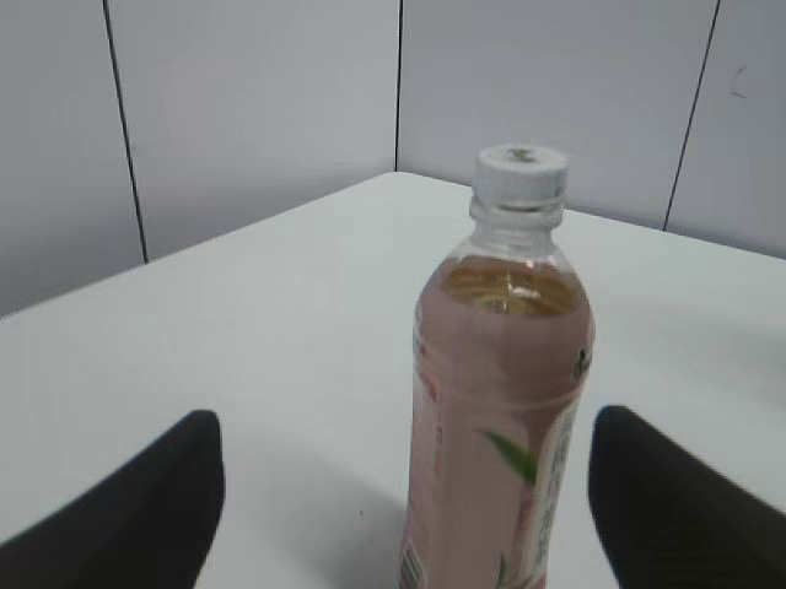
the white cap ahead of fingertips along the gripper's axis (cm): 8.2
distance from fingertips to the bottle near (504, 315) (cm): 8.2
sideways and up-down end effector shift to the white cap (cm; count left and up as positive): -3.5, 3.7
